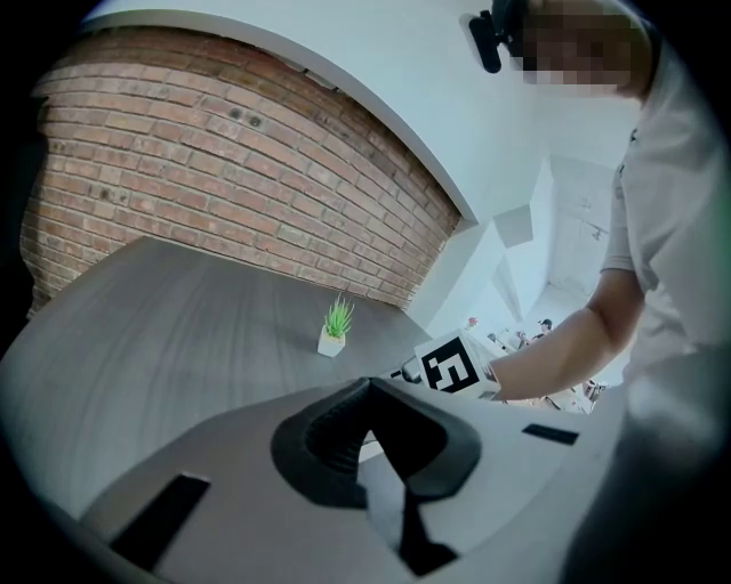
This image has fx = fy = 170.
<question>whether the spot at (426, 237) is farther from the viewer than the spot at (490, 283)
Format: JSON</question>
<answer>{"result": false}</answer>
<question>Where in the image do you see the brick wall, and how far from the camera (in m)? Format: JSON</question>
<answer>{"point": [229, 172], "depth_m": 0.383}</answer>
<question>Which is closest to the camera between the spot at (376, 339) and the spot at (275, 390)? Format: JSON</question>
<answer>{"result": "spot at (275, 390)"}</answer>
